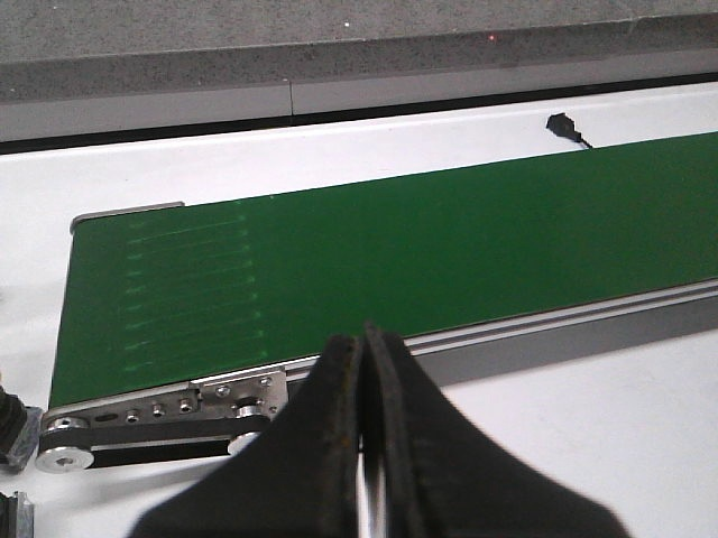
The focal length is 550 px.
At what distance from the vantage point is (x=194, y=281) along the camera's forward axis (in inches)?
14.30

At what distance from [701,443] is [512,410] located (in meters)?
0.12

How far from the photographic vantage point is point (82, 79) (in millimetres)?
513

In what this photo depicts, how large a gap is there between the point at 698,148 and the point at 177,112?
48.7 centimetres

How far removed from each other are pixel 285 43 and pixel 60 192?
25.3 cm

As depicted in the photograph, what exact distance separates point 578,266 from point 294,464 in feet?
1.14

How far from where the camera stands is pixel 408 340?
33.9cm

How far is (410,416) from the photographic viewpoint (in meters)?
0.08

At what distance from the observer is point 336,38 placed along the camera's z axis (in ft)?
1.77

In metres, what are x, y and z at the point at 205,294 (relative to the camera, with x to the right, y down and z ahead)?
(-0.100, 0.032, 0.356)

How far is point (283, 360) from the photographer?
325mm

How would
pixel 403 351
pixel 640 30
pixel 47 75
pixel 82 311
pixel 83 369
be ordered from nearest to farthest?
pixel 403 351 < pixel 83 369 < pixel 82 311 < pixel 47 75 < pixel 640 30

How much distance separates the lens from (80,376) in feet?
1.03

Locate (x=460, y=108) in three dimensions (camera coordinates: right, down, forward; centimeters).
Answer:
(11.6, -15.8, 63.8)

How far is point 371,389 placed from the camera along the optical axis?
0.10 meters

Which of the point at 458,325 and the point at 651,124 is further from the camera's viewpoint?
the point at 651,124

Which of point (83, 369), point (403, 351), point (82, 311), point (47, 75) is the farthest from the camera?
point (47, 75)

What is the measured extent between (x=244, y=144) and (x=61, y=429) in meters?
0.35

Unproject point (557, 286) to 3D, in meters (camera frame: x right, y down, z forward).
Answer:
(0.131, 0.028, 0.366)

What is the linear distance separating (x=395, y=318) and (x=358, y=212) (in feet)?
0.33

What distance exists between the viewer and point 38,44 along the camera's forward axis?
50.6cm

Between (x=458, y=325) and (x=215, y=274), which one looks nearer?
(x=458, y=325)

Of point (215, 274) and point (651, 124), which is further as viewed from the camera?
point (651, 124)
